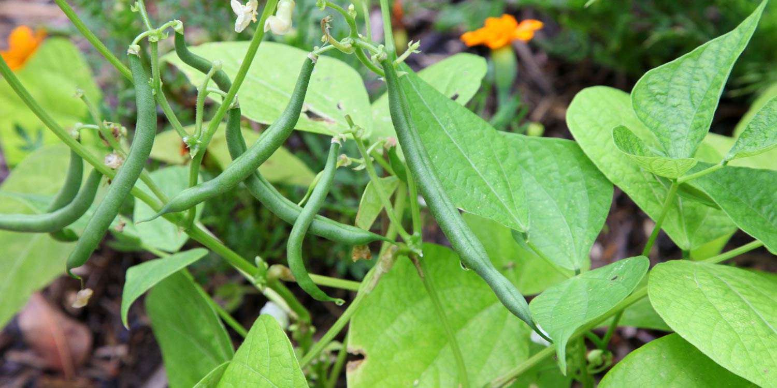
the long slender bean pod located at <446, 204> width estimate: 0.9 centimetres
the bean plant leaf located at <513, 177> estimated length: 10.5 centimetres
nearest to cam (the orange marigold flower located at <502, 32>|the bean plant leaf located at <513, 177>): the bean plant leaf
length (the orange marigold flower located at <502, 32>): 5.4 centimetres
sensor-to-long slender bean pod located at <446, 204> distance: 31.5 centimetres
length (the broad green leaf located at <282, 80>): 10.3 centimetres
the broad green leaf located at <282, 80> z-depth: 39.4 centimetres
